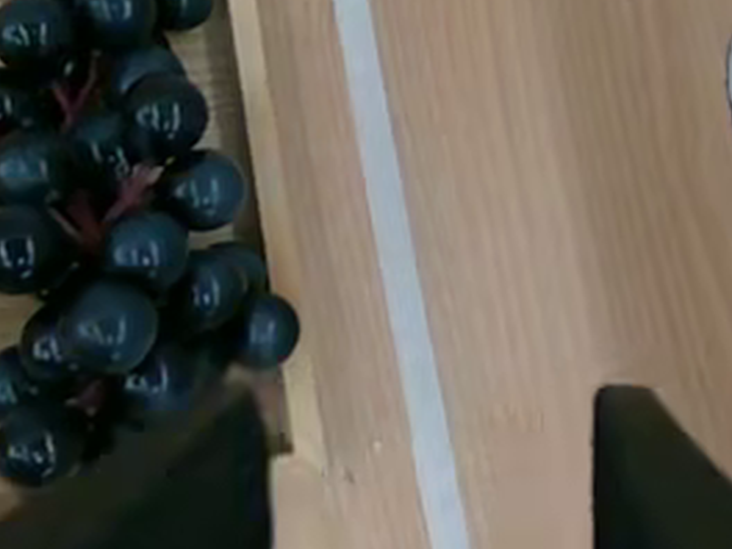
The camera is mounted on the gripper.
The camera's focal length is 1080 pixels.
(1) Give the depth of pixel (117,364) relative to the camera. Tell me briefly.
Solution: From the lens, pixel (117,364) is about 253 millimeters away.
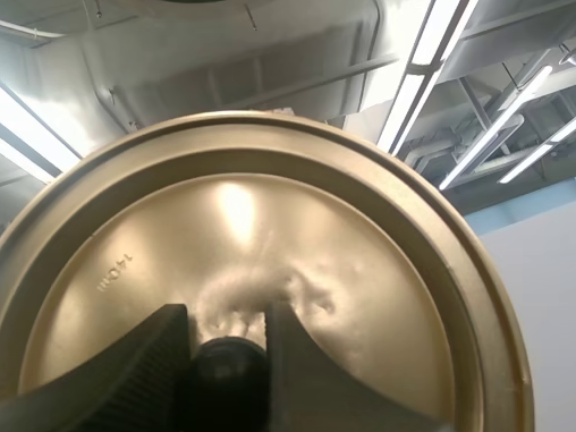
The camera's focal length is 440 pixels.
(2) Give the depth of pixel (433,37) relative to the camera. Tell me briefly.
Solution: From the lens, pixel (433,37) is about 2043 millimeters away.
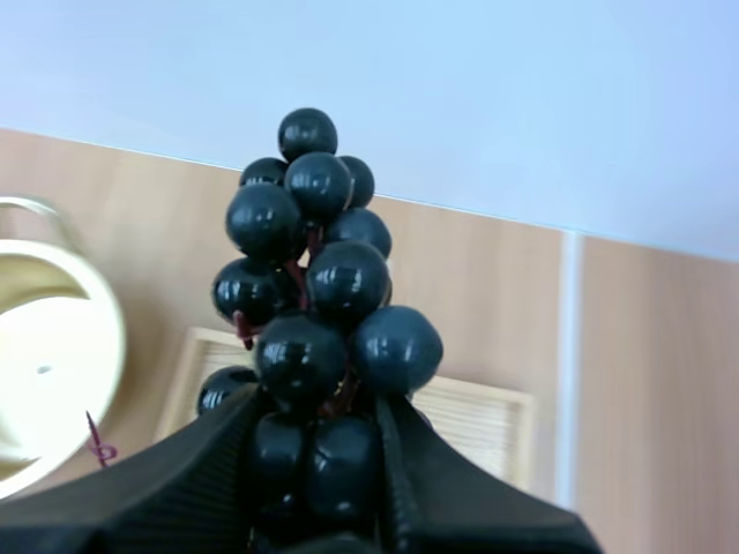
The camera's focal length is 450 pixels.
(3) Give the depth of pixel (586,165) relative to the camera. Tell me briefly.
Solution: From the lens, pixel (586,165) is about 306 millimeters away.
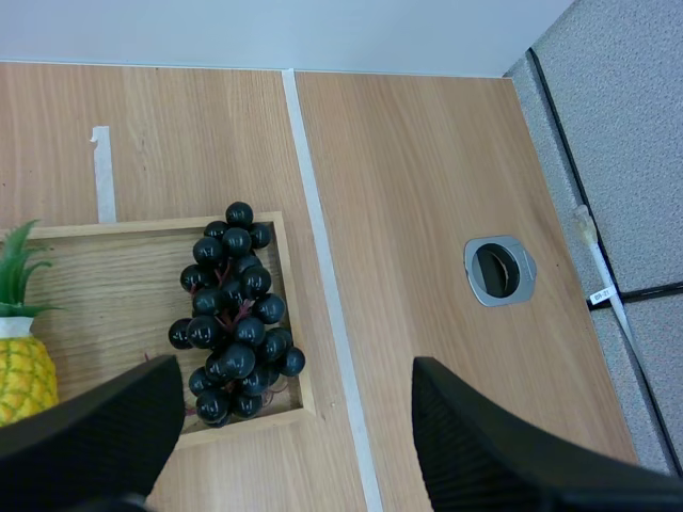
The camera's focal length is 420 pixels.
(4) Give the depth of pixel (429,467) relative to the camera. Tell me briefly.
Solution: From the lens, pixel (429,467) is about 95 millimeters away.
